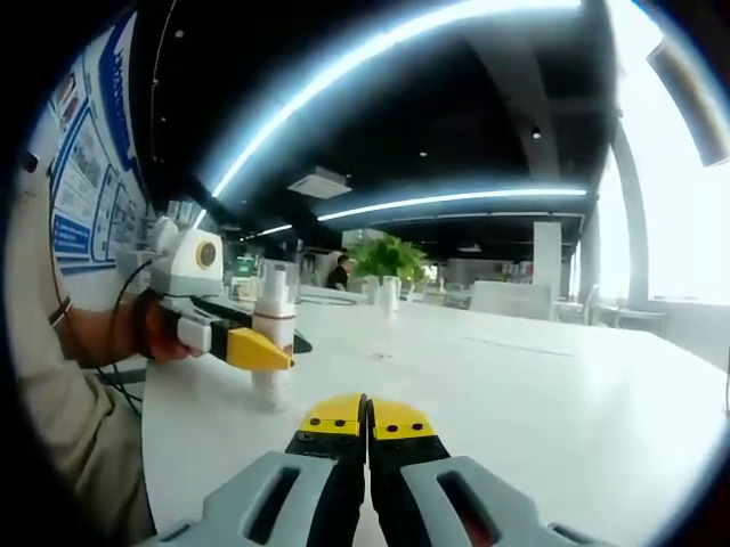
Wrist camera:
the white table @ (548,399) vs the surface at (491,274), which is further away
The surface at (491,274) is more distant.
Compared with the surface at (368,107), is the surface at (310,339) farther from the camera?
Nope.
How far is the surface at (497,465) from the white table @ (548,399)? Answer in inches. A rough figure will do.
Straight line: 6 in.
What's the spatial distance between the surface at (233,288) and the surface at (310,339)? Answer in inches. A rough figure will do.
Straight line: 23 in.
Please tell me the depth of the surface at (391,254) as seen from the camera. Answer in inches. A rough figure will do.
The camera is 38 in from the surface at (391,254).
Say the depth of the surface at (233,288). Answer in inches. A rough figure will do.
About 32 in.
